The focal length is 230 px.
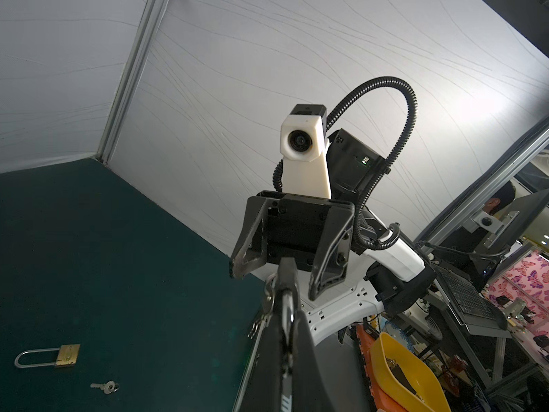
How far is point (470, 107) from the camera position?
0.58 meters

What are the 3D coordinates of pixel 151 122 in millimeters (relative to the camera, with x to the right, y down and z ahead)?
(-408, -260, 775)

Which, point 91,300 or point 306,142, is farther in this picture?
point 91,300

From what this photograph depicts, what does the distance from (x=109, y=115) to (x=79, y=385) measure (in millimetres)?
695

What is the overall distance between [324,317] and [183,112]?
688mm

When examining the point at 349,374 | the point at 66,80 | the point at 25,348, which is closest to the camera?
the point at 25,348

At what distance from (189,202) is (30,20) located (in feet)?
1.75

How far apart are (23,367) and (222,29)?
0.78 meters

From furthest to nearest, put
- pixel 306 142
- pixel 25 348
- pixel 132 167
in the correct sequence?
1. pixel 132 167
2. pixel 25 348
3. pixel 306 142

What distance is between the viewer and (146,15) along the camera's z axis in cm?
64.6

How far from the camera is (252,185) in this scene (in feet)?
2.53

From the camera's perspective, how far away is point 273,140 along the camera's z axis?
0.71m

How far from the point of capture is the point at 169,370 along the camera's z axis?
47.2cm

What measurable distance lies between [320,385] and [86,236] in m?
0.69

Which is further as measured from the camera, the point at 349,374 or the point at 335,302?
the point at 349,374

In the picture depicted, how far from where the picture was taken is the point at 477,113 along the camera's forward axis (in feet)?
1.91

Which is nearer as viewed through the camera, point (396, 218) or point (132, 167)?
point (396, 218)

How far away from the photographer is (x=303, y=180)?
0.743ft

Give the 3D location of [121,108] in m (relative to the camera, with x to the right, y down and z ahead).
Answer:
(-0.495, -0.297, 0.761)

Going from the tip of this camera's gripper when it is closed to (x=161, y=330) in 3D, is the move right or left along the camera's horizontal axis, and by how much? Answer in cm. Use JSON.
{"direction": "left", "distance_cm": 24.5}

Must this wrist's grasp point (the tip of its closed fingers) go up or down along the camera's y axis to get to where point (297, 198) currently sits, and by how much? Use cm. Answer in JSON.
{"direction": "up", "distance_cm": 5.5}

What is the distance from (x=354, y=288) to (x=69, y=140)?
0.88m

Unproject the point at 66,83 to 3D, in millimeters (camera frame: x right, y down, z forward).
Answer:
(-519, -287, 587)

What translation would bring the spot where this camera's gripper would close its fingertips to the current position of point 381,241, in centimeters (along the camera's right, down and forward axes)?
(18.0, 0.9, 29.5)

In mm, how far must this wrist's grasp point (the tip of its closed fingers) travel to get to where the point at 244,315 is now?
623

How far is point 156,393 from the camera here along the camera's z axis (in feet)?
1.43

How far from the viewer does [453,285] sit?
2.189 ft
